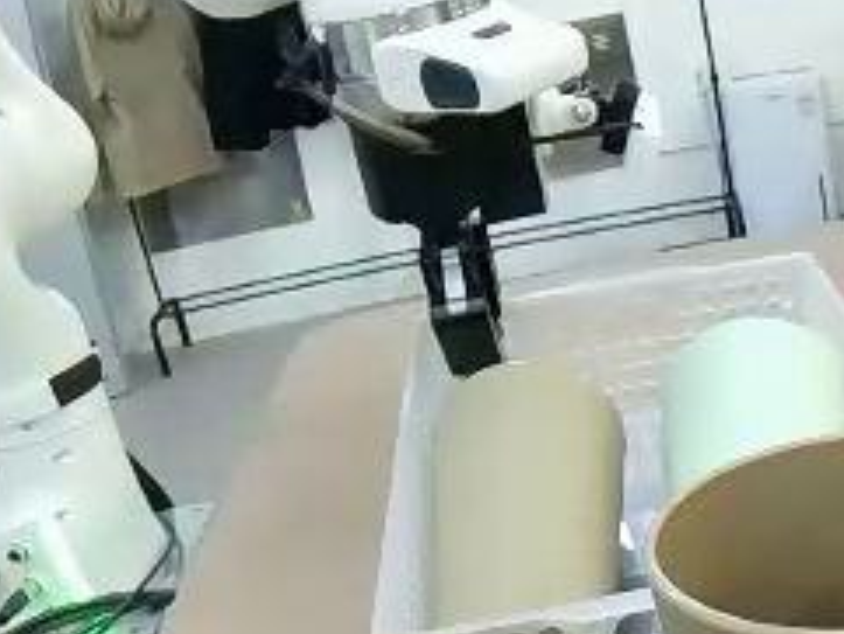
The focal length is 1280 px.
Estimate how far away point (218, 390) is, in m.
3.627
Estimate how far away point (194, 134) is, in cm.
375.0
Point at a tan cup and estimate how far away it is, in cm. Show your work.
Pixel: (523, 488)
Opposite edges: (432, 495), (621, 495)
Size in the image = 621 − 432 = 189 px
True size ≈ 7.1 cm
Distance from the camera = focal length × true size / size in the image = 1280 × 7.1 / 189 = 48.1 cm
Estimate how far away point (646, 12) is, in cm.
393.2
